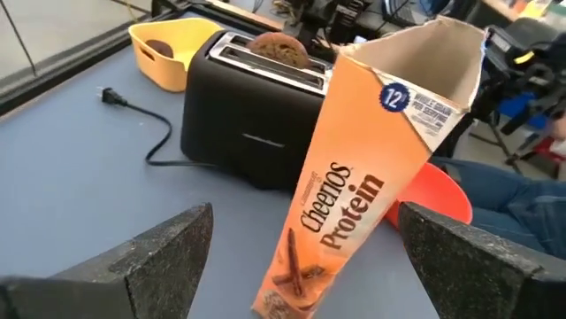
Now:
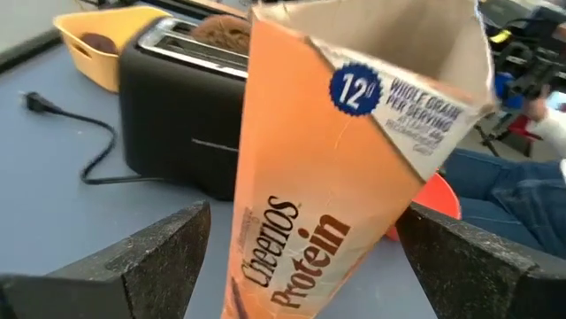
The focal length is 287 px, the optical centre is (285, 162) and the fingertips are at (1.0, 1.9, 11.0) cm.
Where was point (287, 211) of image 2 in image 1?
[343, 172]
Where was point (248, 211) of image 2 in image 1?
[314, 173]
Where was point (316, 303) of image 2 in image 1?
[352, 245]
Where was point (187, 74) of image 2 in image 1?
[244, 80]
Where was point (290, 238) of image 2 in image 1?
[342, 192]
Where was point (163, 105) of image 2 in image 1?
[221, 103]
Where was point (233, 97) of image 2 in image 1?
[280, 100]
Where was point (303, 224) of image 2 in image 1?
[353, 181]
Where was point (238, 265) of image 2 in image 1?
[298, 216]
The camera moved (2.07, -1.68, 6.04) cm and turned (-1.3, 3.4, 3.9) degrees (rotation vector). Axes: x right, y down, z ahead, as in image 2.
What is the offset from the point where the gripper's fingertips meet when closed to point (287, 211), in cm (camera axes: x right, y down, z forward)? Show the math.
Same point in image 1: (343, 172)
Lens distortion: small
With the camera's turn undone = (343, 172) rotated by (1.3, -3.4, -3.9) degrees = (326, 162)
Parallax in y = 162 - 211 = -49 px
Pixels from centre = 162 - 162 = 0 px
Depth = (focal length × move down - pixels from centre × move ahead) / parallax = (287 × (-1.68) - 0 × 6.04) / (-49) = (-482.16 - 0) / (-49) = -482.16 / (-49) = 9.8 cm
Right of the camera = (x - centre x) × depth / focal length = (287 - 285) × 9.8 / 287 = 0.1 cm
Down from the camera = (y - centre y) × depth / focal length = (211 - 162) × 9.8 / 287 = 1.7 cm
Offset = (right, down, depth) - fingertips = (0.1, 1.7, 9.8) - (1.0, 1.9, 11.0) = (-0.9, -0.2, -1.2) cm
Between the fingers? yes
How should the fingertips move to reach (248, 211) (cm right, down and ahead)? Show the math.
Same point in image 1: (314, 173)
Lens distortion: small
With the camera's turn undone = (314, 173) rotated by (1.3, -3.4, -3.9) degrees = (297, 165)
Parallax in x = 297 - 248 = 49 px
Pixels from centre = 297 - 285 = 12 px
Depth = (focal length × move right - pixels from centre × move ahead) / parallax = (287 × 2.07 - 12 × 6.04) / 49 = (594.09 - 72.48) / 49 = 521.61 / 49 = 10.6 cm
Right of the camera = (x - centre x) × depth / focal length = (248 - 285) × 10.6 / 287 = -1.4 cm
Down from the camera = (y - centre y) × depth / focal length = (211 - 162) × 10.6 / 287 = 1.8 cm
Offset = (right, down, depth) - fingertips = (-1.4, 1.8, 10.6) - (1.0, 1.9, 11.0) = (-2.4, -0.1, -0.4) cm
Between the fingers? maybe
